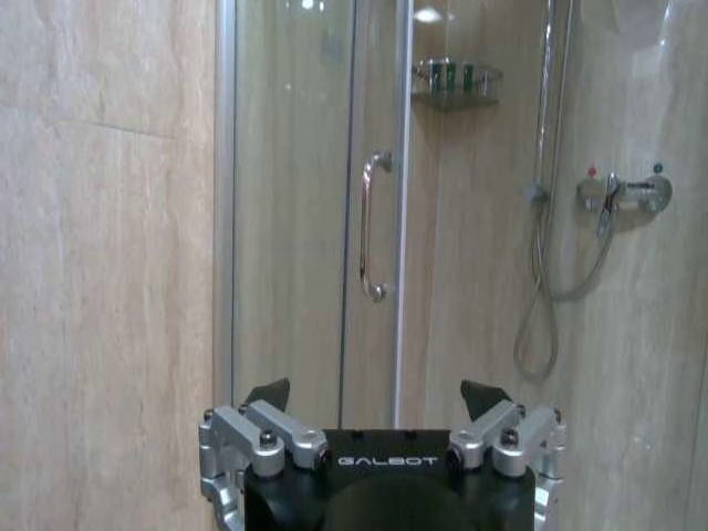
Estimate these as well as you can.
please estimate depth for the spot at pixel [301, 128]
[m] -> around 0.580 metres
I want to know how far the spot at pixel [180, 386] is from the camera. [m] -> around 0.735 metres
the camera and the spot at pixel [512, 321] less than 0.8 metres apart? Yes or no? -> no
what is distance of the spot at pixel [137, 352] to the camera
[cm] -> around 67.2 centimetres
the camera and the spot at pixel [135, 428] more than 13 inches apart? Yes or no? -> yes
